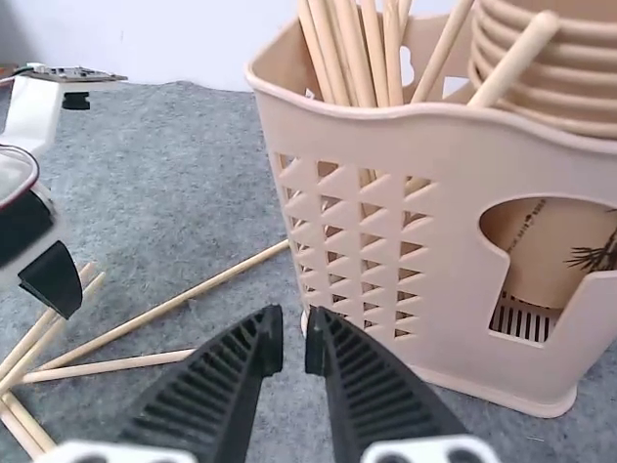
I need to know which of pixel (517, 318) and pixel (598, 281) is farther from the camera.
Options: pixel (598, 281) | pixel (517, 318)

pixel (517, 318)

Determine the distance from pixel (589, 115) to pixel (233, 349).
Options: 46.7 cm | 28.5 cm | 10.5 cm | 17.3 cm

10.5 cm

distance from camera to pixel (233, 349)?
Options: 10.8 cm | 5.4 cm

10.8 cm

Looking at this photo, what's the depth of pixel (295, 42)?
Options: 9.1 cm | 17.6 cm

17.6 cm

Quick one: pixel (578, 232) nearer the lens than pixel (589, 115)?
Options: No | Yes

No

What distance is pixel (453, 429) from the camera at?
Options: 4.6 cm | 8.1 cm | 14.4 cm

8.1 cm

